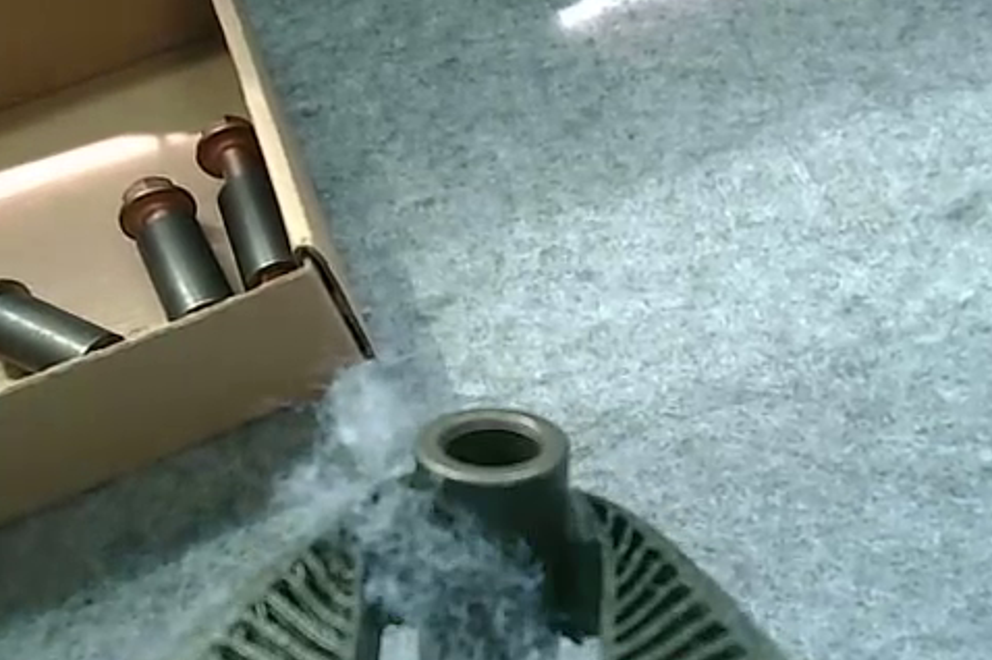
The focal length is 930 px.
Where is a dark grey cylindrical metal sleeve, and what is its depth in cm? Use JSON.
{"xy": [181, 266], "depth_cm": 24.4}
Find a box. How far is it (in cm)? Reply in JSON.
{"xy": [38, 75], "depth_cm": 30.1}
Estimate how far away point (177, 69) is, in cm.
30.8
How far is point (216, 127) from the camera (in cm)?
26.4
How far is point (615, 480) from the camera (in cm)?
21.9
